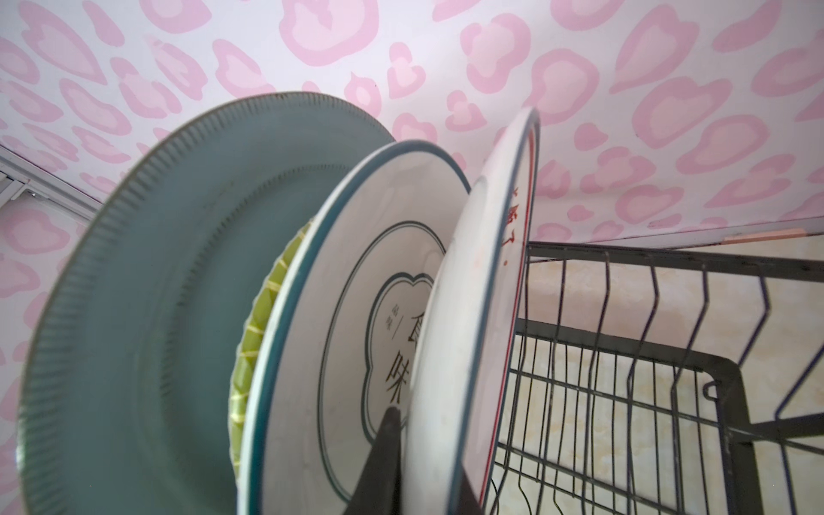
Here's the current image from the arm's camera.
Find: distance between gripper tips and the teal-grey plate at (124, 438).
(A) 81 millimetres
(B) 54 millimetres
(A)
